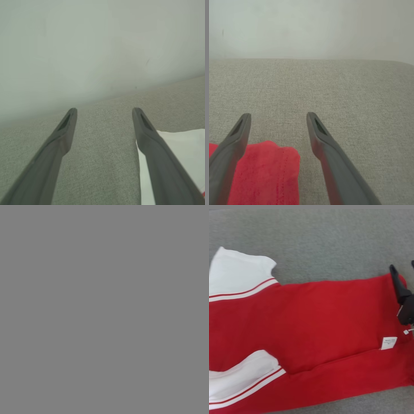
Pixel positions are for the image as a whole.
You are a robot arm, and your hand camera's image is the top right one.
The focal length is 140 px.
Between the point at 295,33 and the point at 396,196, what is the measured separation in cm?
40.0

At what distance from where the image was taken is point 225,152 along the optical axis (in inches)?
2.53

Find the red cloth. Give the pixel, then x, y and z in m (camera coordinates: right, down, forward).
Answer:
[269,171], at (-0.037, 0.062, 0.118)

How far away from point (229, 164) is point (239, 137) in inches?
0.73

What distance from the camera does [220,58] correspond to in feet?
1.328

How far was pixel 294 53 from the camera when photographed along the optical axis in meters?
0.435

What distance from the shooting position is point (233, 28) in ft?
1.176

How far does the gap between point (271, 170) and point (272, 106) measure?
8.8cm

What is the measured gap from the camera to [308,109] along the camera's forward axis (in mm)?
188

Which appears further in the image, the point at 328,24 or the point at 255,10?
the point at 328,24

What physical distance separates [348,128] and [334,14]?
32.4cm

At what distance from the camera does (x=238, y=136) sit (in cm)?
7.6

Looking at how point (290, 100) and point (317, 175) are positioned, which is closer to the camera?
point (317, 175)

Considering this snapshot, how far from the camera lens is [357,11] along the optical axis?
38.4 cm

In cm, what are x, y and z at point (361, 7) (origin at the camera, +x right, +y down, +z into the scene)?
(12.0, -23.2, 37.9)

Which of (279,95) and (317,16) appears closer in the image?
(279,95)

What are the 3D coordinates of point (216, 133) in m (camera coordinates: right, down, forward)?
(-0.109, 0.035, 0.141)

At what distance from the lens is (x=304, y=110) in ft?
0.611
